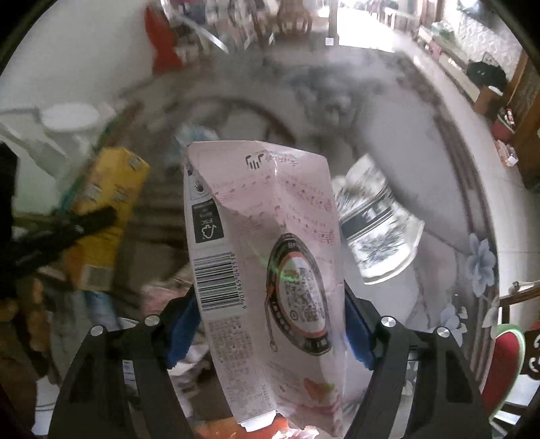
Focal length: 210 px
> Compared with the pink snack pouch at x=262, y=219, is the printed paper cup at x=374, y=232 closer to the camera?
no
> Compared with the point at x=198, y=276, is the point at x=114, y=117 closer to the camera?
no
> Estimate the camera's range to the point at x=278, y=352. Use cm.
It's roughly 7.6 centimetres from the lens.
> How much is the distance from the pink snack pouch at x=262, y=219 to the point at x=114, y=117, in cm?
Looks like 48.0 centimetres.
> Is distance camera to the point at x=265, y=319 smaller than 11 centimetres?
yes
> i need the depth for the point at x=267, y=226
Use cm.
8.4 centimetres from the camera.
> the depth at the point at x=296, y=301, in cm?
7.5 centimetres.
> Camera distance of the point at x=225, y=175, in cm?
It's about 9.1 centimetres away.
